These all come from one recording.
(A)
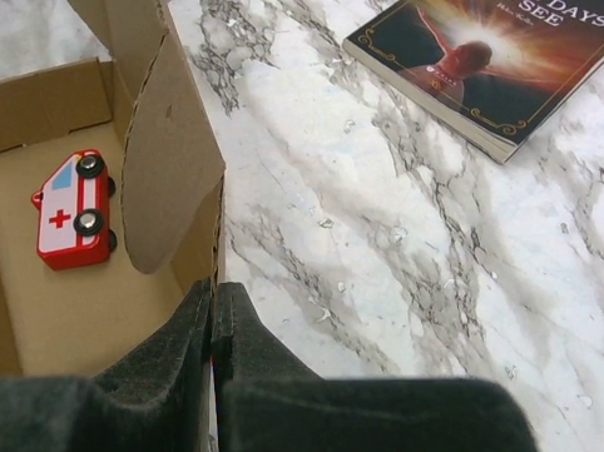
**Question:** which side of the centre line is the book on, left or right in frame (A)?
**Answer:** right

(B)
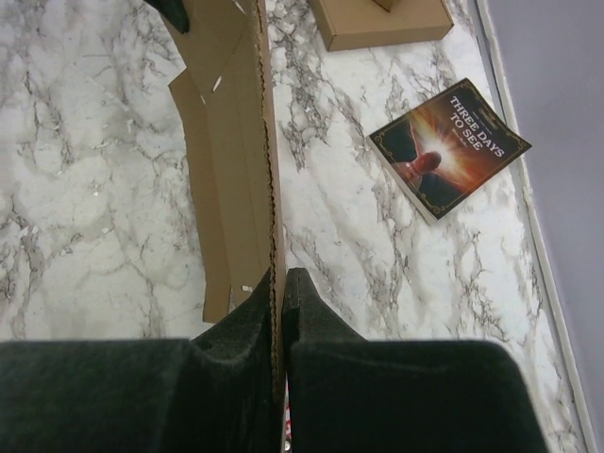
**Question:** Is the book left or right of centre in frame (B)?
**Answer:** right

